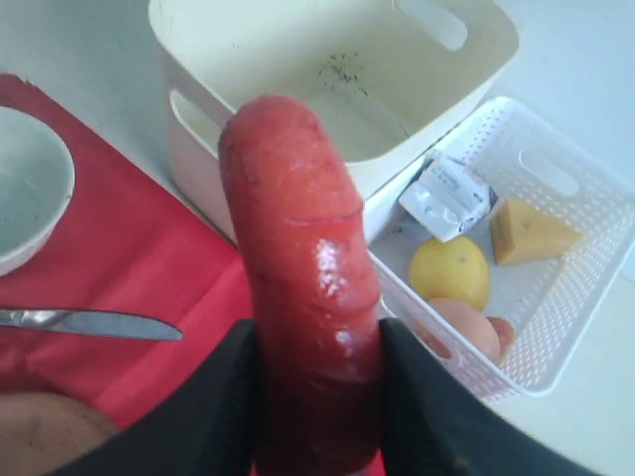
[request] Ignore everything else; how wide is the milk carton?
[reply] Around 5.3 cm across.
[request] Work out whether the milk carton or the white lattice basket is the more distant one.
[reply] Probably the white lattice basket.
[request] Between the lemon and the red sausage, which is at greater depth?
[reply] That's the lemon.
[request] How far would I have to move to get from the egg @ (x=476, y=325) to the red sausage @ (x=302, y=258) in a straight line?
[reply] Around 24.9 cm, point to point.
[request] How much distance separates the camera from the egg?
[reply] Roughly 30.8 cm from the viewpoint.
[request] Estimate, in the real 3D scene, the distance from the white lattice basket @ (x=556, y=258) to the milk carton @ (x=448, y=197).
[reply] 16.2 cm or so.
